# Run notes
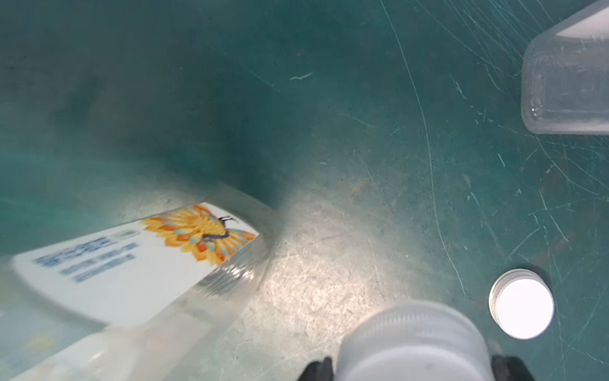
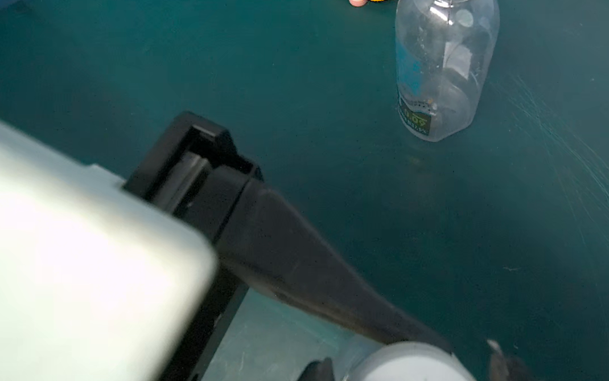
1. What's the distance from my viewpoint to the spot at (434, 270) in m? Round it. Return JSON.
{"result_m": 0.29}
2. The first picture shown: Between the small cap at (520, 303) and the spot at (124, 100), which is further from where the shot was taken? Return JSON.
{"result": "spot at (124, 100)"}
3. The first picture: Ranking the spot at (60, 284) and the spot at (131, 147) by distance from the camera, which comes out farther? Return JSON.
{"result": "spot at (131, 147)"}
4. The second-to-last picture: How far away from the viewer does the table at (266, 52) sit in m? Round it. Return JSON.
{"result_m": 0.25}
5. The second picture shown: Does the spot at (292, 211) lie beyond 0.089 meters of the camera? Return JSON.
{"result": true}
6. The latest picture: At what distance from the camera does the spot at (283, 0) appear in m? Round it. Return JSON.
{"result_m": 0.43}
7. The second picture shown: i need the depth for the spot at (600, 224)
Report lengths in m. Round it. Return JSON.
{"result_m": 0.27}
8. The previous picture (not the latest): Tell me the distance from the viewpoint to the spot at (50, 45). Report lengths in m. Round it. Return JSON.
{"result_m": 0.27}
